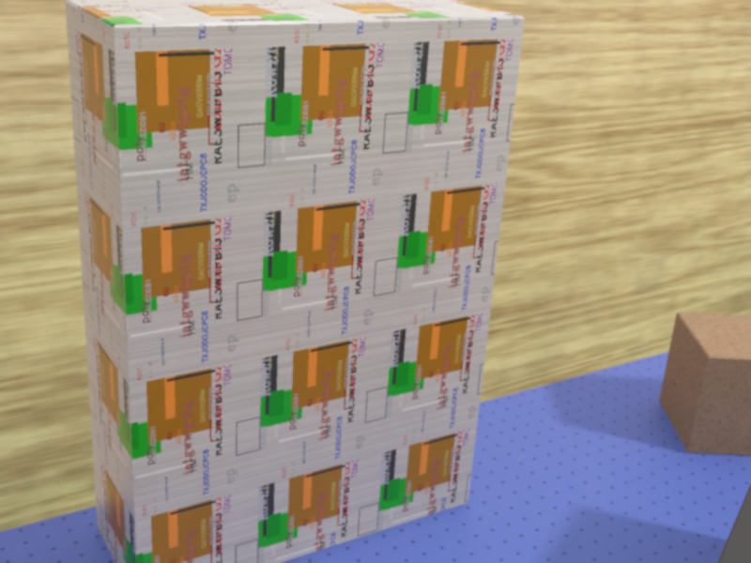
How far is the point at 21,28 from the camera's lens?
0.652 meters

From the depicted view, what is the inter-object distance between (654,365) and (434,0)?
0.308 metres

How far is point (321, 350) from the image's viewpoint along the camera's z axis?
0.388m

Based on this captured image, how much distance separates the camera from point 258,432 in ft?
1.268

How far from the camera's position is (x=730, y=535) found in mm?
349

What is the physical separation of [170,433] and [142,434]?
1.1 centimetres

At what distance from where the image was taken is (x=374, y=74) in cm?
35.4

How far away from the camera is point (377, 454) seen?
425mm

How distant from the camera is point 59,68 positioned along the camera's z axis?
0.674m

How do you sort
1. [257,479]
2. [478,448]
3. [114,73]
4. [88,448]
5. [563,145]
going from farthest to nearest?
[563,145] → [88,448] → [478,448] → [257,479] → [114,73]

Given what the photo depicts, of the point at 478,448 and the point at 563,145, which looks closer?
the point at 478,448

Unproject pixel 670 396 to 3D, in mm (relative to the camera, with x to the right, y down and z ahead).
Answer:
(167, 65, 552)

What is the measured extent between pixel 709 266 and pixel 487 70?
2.757 feet

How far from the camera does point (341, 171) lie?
1.187 feet

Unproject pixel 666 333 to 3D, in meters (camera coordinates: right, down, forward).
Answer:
(0.341, 0.061, 1.145)

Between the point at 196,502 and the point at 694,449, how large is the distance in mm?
276

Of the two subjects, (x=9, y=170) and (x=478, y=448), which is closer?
(x=478, y=448)

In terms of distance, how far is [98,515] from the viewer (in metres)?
0.428

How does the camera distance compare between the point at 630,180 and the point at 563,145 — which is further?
the point at 630,180

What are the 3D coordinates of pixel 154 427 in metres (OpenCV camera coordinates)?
(-0.082, 0.054, 0.361)

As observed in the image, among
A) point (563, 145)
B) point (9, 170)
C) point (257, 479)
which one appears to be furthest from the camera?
point (563, 145)

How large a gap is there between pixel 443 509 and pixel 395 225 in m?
0.152

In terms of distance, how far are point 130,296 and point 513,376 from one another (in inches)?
29.16
